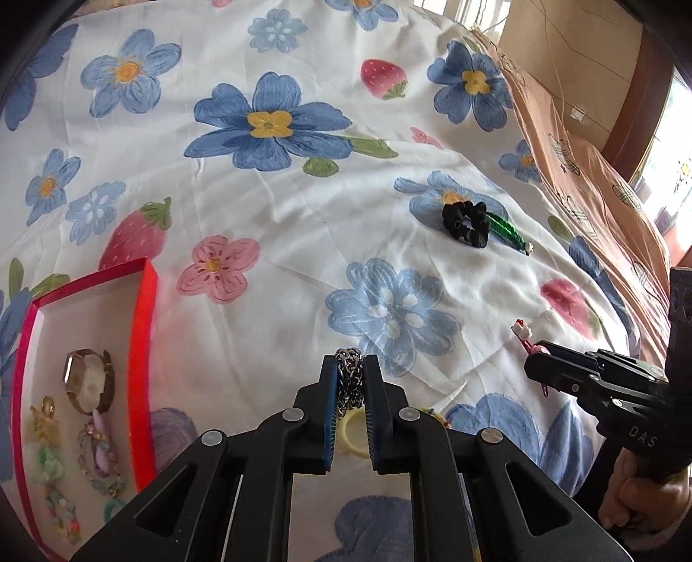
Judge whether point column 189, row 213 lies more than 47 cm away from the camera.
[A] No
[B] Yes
A
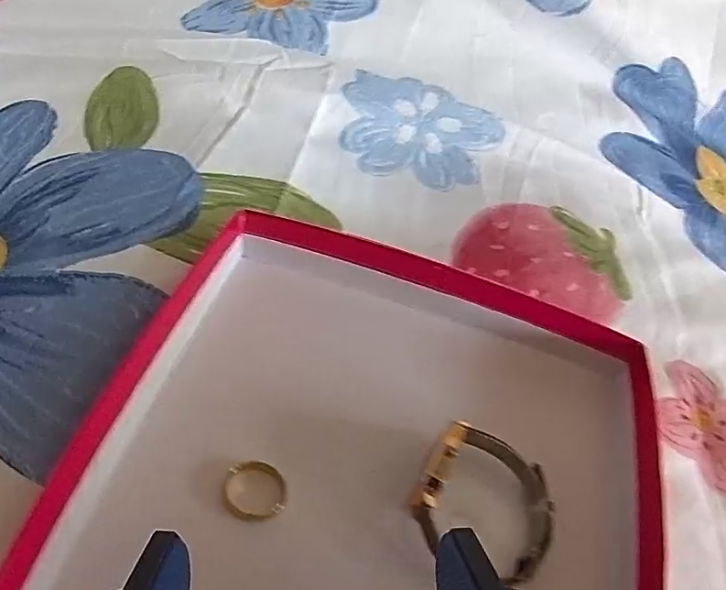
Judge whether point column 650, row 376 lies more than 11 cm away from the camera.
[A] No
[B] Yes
B
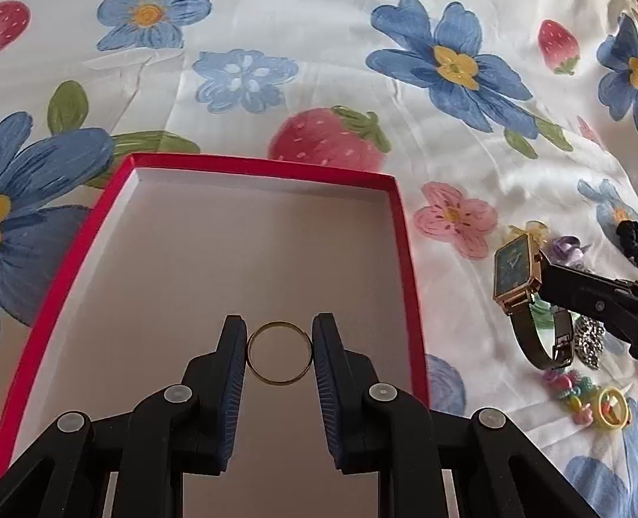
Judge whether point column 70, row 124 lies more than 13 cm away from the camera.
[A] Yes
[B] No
A
